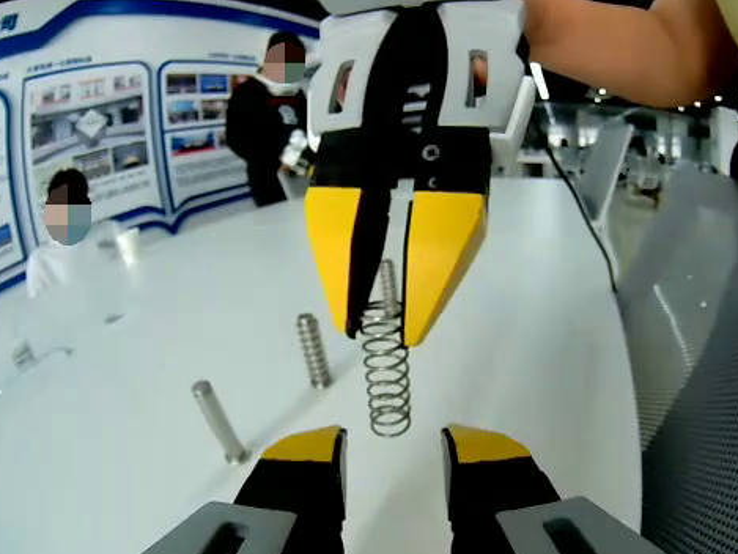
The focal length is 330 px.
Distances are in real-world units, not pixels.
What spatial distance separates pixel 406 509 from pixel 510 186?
1215 mm

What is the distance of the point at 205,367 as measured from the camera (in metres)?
0.271

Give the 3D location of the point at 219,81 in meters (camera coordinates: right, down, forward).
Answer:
(-1.164, -1.480, 2.043)

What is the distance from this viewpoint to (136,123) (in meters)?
1.594

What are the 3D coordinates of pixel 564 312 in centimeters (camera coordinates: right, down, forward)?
(19.0, 3.6, 28.6)

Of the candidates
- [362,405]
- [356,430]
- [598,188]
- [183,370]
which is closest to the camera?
[356,430]

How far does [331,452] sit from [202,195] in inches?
97.57

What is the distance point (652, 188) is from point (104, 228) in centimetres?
612.4

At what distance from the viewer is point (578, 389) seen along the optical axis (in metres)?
0.189

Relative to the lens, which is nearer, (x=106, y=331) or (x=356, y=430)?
(x=356, y=430)

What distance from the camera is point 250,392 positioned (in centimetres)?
23.6

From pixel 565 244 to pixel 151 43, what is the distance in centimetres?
258.0

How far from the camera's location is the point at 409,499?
0.141 m

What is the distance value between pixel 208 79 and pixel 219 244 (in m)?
2.029

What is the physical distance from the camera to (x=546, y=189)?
3.351ft

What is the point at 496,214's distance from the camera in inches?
27.87

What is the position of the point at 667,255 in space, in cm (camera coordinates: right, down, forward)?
(30.2, -2.0, 23.6)

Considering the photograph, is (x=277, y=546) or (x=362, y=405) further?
(x=362, y=405)

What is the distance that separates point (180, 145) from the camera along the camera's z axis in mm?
1921

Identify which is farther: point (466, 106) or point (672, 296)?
point (672, 296)

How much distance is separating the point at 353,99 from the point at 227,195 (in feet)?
8.334

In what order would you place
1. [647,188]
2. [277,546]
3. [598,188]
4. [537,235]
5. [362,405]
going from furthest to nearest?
[647,188], [598,188], [537,235], [362,405], [277,546]

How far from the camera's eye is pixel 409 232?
0.303ft
